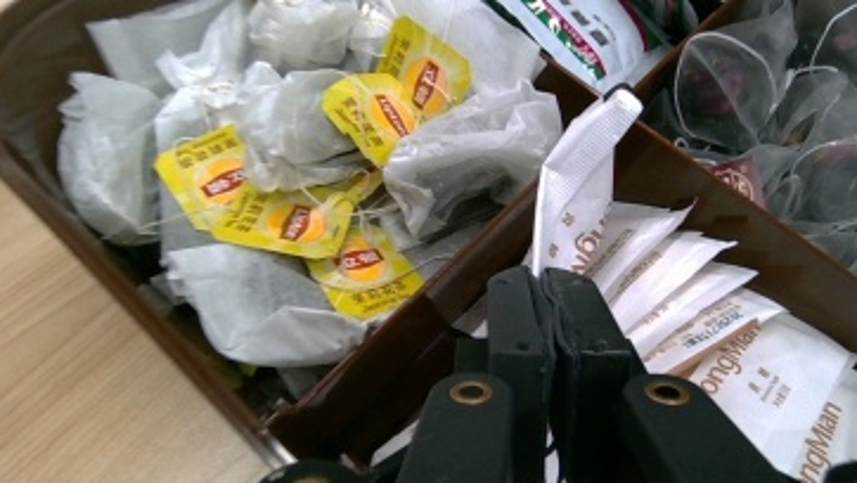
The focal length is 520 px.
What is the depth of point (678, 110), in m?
0.173
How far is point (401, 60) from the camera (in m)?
0.157
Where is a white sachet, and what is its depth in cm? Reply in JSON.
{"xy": [744, 308], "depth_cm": 14.1}
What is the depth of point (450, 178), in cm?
14.1
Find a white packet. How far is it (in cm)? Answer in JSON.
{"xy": [770, 375], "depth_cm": 13.7}
